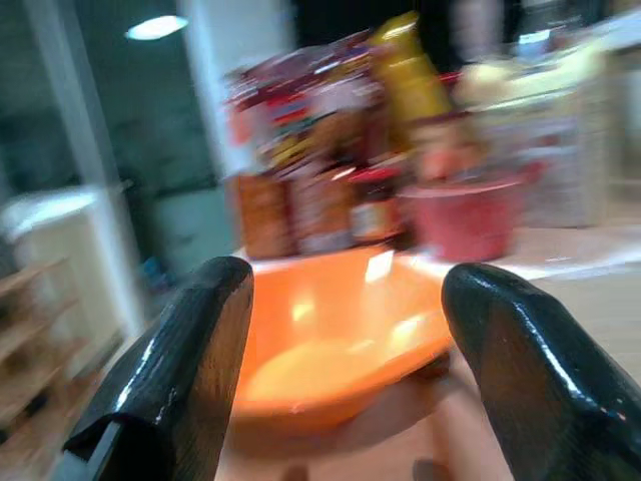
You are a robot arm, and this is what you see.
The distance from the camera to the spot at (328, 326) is 31.9 centimeters.
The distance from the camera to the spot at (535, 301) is 7.3 centimeters.
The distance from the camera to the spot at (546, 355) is 6.4 centimeters.
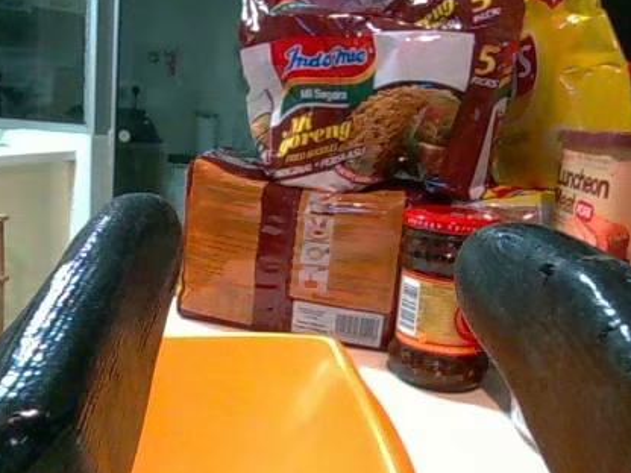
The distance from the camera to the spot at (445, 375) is 39.4 centimeters.
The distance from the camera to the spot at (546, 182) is 46.3 centimeters.
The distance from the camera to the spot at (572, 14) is 41.5 centimeters.
